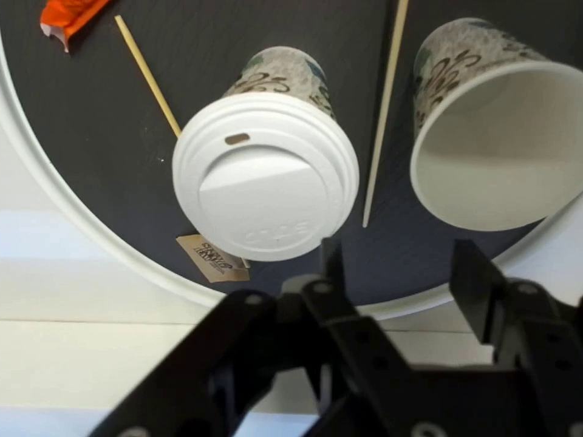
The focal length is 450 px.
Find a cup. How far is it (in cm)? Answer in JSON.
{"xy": [265, 162], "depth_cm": 20.3}
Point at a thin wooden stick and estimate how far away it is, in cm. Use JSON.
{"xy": [399, 19], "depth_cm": 27.7}
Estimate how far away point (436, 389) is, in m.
0.089
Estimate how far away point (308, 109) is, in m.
0.203
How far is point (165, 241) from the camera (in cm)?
40.4
